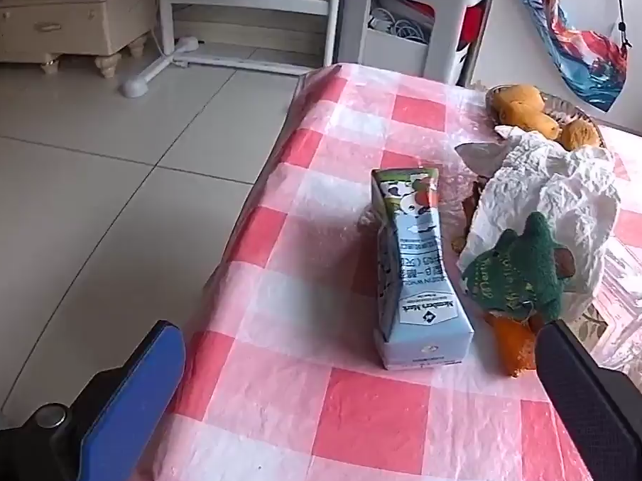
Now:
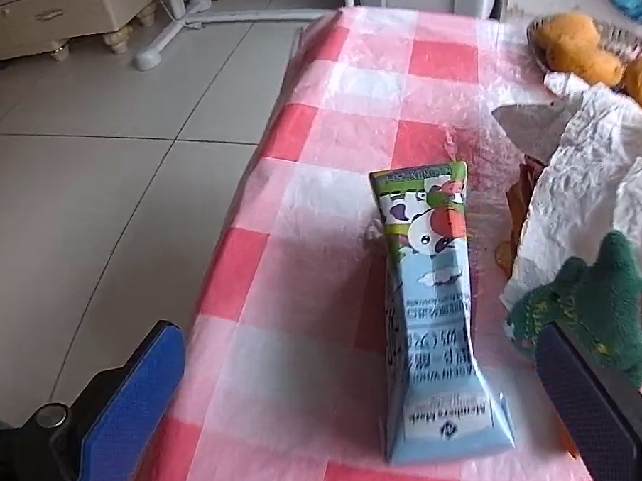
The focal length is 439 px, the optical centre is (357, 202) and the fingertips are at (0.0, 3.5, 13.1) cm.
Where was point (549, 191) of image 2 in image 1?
[493, 193]
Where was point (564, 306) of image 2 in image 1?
[502, 259]
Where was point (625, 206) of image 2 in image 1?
[545, 202]
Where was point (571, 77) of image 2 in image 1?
[515, 128]
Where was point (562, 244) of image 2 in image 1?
[501, 228]
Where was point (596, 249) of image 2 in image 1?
[524, 224]
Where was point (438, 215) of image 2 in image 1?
[420, 195]
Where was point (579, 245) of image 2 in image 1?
[513, 228]
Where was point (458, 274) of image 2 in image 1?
[435, 227]
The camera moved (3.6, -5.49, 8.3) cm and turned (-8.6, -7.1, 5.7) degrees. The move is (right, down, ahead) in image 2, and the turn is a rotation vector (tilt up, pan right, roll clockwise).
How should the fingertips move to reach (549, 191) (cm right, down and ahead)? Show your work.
Same point in image 1: (493, 193)
Lens distortion: noticeable, but triangulation still works here
Without the rotation = (493, 193) rotated by (8.6, 7.1, -5.7) degrees = (553, 107)
Shift in y = 107 − 191 = -84 px
Pixels from centre = 107 − 202 = -95 px
Depth = (focal length × move down − pixels from centre × move ahead) ÷ shift = (439 × (-5.49) − (-95) × 8.3) ÷ (-84) = (-2410.11 − (-788.5)) ÷ (-84) = -1621.61 ÷ (-84) = 19.3 cm
Right of the camera ≈ 9.1 cm
Down from the camera ≈ -0.5 cm
From the fingertips = (right, down, depth) − fingertips = (9.1, -0.5, 19.3) − (0.0, 3.5, 13.1) = (9.1, -4.0, 6.2) cm
Is that point where the fingertips would close? no
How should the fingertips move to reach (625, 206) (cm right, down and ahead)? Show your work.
Same point in image 1: (545, 202)
Lens distortion: noticeable, but triangulation still works here
Without the rotation = (545, 202) rotated by (8.6, 7.1, -5.7) degrees = (612, 110)
Shift in y = 110 − 206 = -96 px
Pixels from centre = 110 − 202 = -92 px
Depth = (focal length × move down − pixels from centre × move ahead) ÷ shift = (439 × (-5.49) − (-92) × 8.3) ÷ (-96) = (-2410.11 − (-763.6)) ÷ (-96) = -1646.51 ÷ (-96) = 17.2 cm
Right of the camera ≈ 12.1 cm
Down from the camera ≈ 0.2 cm
From the fingertips = (right, down, depth) − fingertips = (12.1, 0.2, 17.2) − (0.0, 3.5, 13.1) = (12.1, -3.3, 4.1) cm
Is that point where the fingertips would close? no
